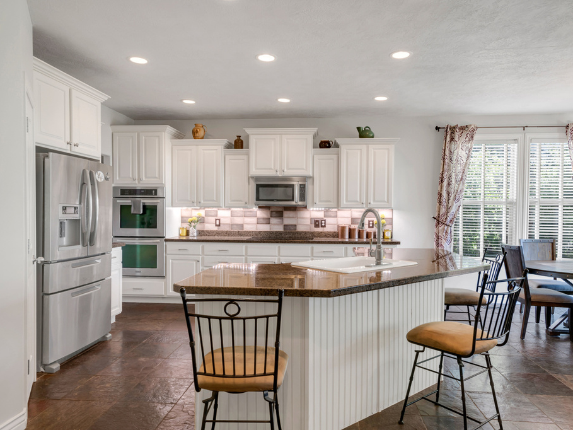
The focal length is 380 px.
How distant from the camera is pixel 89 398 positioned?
8.72 feet

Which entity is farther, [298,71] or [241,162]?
[241,162]

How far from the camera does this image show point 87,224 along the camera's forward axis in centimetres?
337

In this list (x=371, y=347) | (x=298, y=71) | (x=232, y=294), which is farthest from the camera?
(x=298, y=71)

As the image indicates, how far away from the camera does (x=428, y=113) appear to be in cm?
542

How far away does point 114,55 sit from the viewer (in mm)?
3379

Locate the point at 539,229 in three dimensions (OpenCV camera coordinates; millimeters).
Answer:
(3638, 204, 5455)

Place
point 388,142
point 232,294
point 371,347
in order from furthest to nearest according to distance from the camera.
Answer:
point 388,142 → point 371,347 → point 232,294

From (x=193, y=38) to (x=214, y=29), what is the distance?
25cm

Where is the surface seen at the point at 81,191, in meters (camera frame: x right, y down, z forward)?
(-1.74, -0.20, 3.30)

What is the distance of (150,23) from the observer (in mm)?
2783

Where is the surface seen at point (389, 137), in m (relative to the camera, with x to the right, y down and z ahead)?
(1.53, -1.15, 5.65)

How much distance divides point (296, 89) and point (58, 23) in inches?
90.6

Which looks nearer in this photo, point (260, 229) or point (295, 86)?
point (295, 86)

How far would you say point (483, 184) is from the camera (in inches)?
218

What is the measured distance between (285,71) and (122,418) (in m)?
3.12

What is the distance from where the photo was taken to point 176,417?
7.91 feet

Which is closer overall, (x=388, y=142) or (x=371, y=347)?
(x=371, y=347)

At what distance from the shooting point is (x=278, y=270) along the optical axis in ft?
7.95

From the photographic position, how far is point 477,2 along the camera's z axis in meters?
2.41

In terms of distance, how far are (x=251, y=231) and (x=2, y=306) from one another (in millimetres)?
3846

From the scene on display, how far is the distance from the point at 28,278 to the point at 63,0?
1.80 metres

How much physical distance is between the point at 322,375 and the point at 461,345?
0.76m
